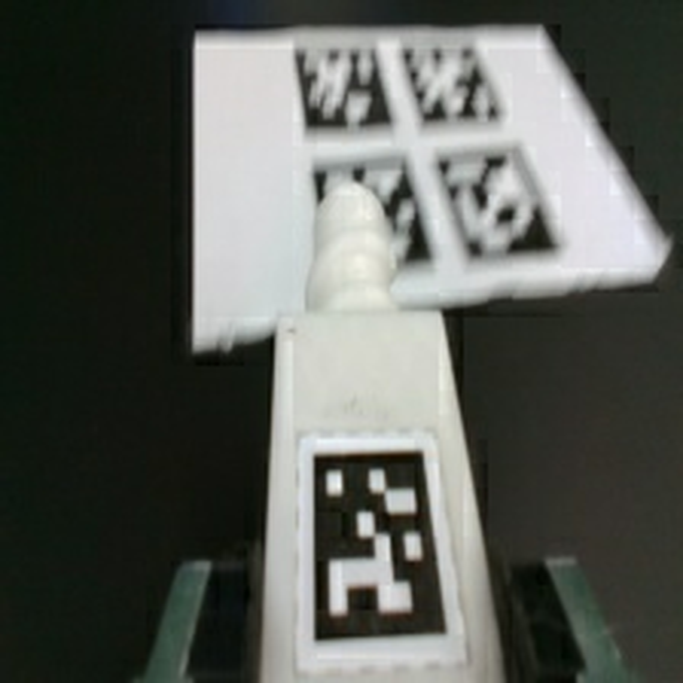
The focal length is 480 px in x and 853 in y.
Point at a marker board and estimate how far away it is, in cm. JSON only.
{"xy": [260, 184], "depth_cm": 21.5}
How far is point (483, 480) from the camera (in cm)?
16.2
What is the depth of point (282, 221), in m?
0.21
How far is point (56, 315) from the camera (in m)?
0.17
